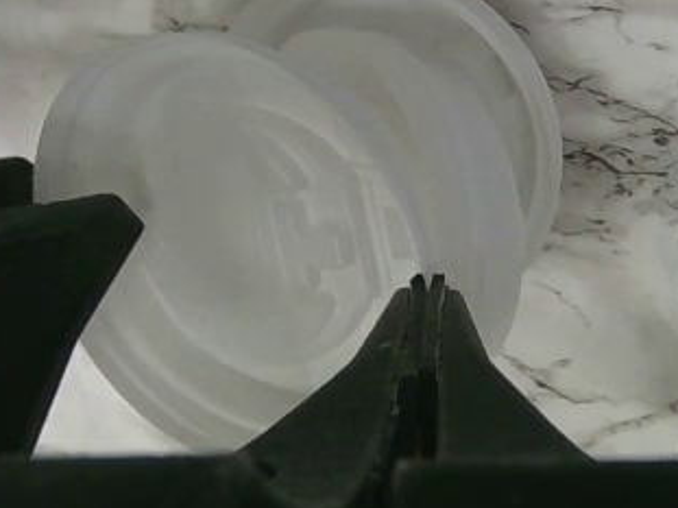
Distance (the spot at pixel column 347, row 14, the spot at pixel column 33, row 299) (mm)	97
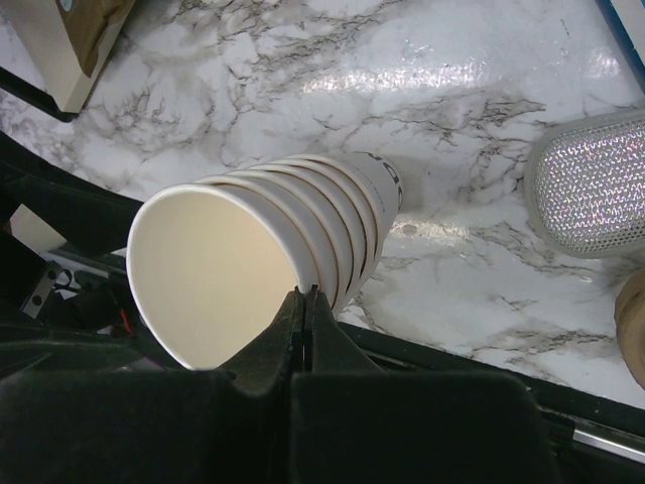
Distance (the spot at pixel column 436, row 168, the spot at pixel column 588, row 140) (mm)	103
